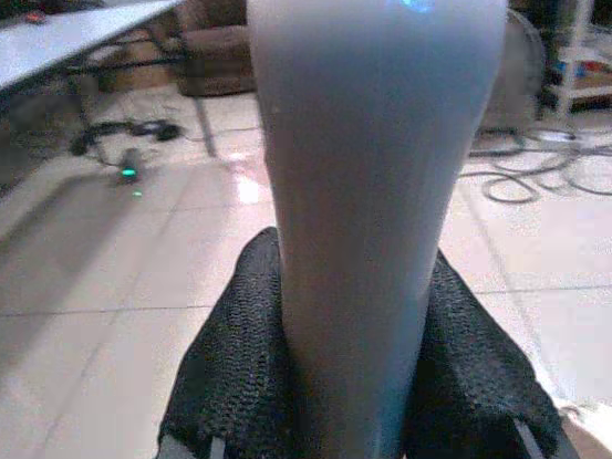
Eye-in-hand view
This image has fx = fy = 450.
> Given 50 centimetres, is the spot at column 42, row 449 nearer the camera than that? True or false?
False.
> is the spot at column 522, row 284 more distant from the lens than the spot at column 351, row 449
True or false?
True.
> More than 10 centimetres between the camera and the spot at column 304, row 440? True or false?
False.
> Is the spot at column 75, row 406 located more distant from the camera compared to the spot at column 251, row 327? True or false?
True.
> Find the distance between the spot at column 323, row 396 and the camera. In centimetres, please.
6.2 centimetres.
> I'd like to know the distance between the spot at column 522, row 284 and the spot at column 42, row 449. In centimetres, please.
108.9 centimetres.
